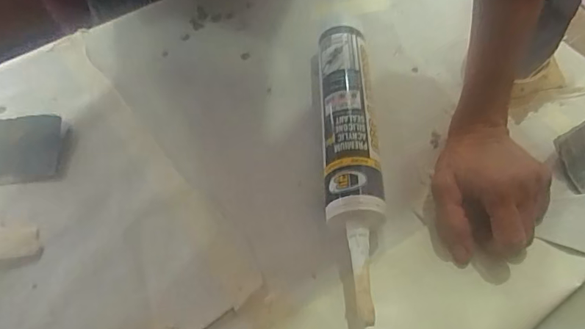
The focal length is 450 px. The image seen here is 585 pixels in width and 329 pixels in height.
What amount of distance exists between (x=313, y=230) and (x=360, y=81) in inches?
5.49

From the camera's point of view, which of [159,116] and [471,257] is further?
[159,116]

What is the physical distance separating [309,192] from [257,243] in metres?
0.063

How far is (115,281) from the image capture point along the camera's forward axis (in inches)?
14.32

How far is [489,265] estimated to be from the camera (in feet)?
1.111

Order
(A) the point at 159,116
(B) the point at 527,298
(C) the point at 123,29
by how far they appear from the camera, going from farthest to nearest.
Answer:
(C) the point at 123,29 > (A) the point at 159,116 > (B) the point at 527,298

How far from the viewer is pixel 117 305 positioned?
35.4cm

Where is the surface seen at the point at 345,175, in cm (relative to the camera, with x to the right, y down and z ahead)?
(4.2, 0.8, 35.0)

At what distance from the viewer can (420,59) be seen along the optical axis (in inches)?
18.70

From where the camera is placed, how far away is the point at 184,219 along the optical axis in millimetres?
387

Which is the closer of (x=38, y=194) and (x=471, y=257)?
(x=471, y=257)

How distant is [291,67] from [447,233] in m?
0.235

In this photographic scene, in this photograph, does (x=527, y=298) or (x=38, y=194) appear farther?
(x=38, y=194)

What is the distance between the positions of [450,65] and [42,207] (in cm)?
40.3

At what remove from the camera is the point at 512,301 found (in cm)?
33.5

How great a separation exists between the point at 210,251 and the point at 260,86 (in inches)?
6.93

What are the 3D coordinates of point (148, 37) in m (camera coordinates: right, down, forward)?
(-0.147, -0.132, 0.498)

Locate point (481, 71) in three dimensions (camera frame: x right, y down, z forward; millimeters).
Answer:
(157, -78, 360)

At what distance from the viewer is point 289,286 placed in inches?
13.88

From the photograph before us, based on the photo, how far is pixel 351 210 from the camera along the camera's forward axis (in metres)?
0.347

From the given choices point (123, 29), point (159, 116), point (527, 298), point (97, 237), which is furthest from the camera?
point (123, 29)

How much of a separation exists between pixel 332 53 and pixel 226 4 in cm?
16.6

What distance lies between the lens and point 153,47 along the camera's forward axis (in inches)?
19.30
